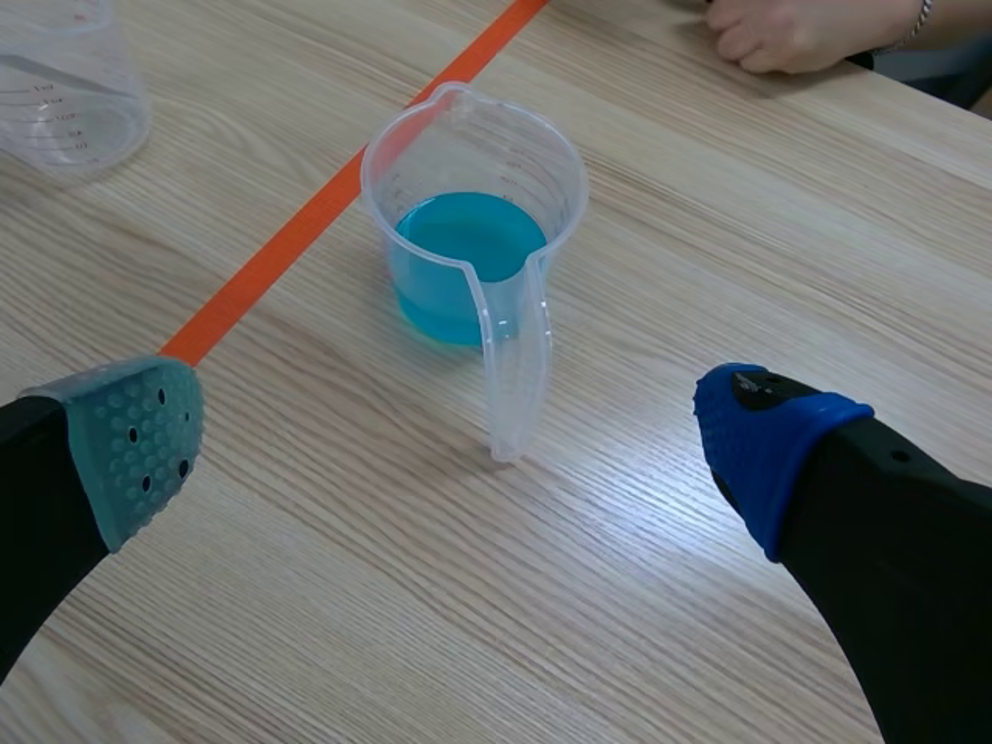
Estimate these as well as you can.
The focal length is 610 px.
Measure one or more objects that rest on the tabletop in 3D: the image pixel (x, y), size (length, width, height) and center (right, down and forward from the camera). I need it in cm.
clear plastic measuring cup: [473, 197]; [13.8, 9.1, 8.7]; [-1.6, -4.3, 27.8] cm

